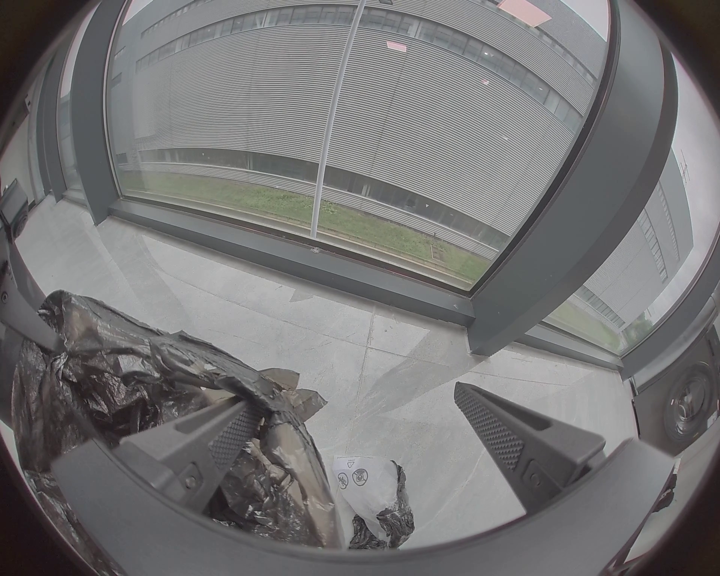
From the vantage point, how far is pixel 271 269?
0.438 meters

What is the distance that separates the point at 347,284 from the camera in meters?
0.426

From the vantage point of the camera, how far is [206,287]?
365 millimetres

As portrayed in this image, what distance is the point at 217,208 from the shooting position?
0.440 meters

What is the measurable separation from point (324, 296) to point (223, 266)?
0.264 m

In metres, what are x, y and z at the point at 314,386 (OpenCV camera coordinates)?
(-0.075, 0.162, 0.299)

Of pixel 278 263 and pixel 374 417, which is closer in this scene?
pixel 374 417

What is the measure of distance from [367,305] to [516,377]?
0.423 metres

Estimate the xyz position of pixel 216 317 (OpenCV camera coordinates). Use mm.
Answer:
(-284, 56, 331)

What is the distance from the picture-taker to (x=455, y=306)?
42.7 cm

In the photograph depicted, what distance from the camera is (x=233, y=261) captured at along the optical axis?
42.8 cm

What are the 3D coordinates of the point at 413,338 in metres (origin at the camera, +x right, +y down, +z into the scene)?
(0.116, 0.105, 0.401)

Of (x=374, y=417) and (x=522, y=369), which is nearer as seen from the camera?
(x=374, y=417)

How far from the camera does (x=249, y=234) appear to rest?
0.438m

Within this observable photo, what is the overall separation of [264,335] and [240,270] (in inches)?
7.26

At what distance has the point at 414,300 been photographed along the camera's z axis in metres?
0.422

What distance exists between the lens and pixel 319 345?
0.349 m

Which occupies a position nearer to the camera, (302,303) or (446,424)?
(446,424)

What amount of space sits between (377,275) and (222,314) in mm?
343

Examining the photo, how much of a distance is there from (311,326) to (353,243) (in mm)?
219

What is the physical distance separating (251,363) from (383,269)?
0.341 metres
